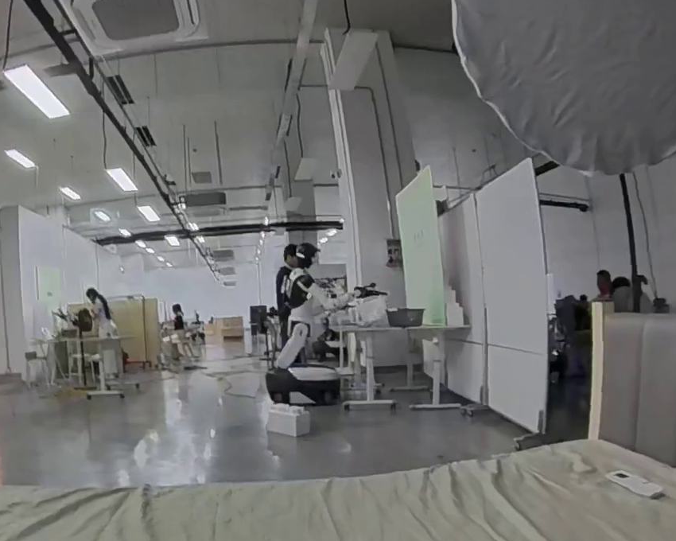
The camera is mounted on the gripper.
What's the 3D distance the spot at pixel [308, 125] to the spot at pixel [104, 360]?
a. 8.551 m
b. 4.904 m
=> b
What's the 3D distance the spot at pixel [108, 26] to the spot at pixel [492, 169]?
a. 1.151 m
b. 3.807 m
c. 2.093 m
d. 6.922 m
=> d
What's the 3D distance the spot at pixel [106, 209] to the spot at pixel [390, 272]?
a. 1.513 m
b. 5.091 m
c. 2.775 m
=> b
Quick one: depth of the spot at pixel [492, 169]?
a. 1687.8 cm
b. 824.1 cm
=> b
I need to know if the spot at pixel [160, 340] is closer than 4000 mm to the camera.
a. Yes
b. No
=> b
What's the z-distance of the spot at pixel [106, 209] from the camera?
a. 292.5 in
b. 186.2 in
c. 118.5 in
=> a
